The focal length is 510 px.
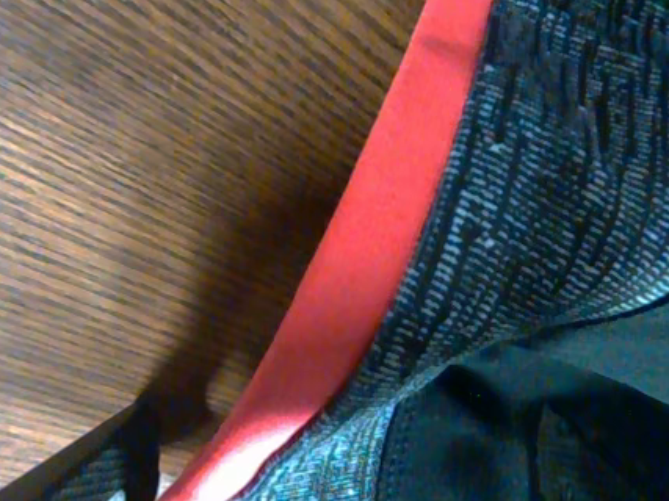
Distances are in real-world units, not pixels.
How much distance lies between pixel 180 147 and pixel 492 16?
2.01 inches

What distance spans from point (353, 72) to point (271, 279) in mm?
38

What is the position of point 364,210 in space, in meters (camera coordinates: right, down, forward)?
(0.005, -0.006, 0.077)

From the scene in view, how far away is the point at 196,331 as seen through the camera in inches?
3.62

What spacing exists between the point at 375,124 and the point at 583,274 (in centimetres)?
4.2

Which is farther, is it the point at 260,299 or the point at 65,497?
the point at 260,299

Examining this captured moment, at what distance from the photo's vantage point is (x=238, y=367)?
0.098m

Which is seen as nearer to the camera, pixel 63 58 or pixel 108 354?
pixel 63 58

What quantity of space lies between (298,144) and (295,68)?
1.2 centimetres

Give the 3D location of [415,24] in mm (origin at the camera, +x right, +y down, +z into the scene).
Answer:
(13, -35, 78)

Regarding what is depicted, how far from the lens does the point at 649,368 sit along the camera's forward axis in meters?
0.104

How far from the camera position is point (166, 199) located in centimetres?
8.0

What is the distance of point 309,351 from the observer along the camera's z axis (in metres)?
0.081

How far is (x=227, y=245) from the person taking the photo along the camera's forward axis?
86mm

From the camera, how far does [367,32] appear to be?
7.6cm

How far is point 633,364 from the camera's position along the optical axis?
0.102 metres

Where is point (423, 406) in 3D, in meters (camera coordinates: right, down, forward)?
(0.018, 0.032, 0.104)

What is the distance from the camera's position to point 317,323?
0.263 feet

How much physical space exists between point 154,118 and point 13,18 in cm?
2.0

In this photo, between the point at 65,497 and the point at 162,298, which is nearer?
the point at 65,497

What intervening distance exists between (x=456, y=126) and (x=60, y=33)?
0.056 meters
